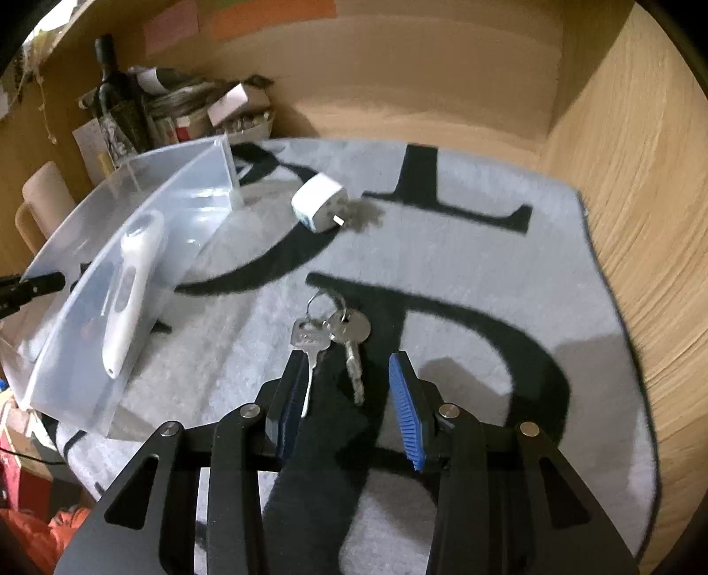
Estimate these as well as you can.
Do you think the spot at (524, 325) or the grey mat near (465, 274) is closer to the camera? spot at (524, 325)
Which is farther out, the spot at (536, 205) or the spot at (456, 388)? spot at (536, 205)
distance camera the spot at (380, 327)
I need it in cm. 16.1
Which one's further back, the spot at (312, 324) or the spot at (313, 237)? spot at (313, 237)
How far off is the spot at (530, 214) from whoever took this picture, in cm? 22.6
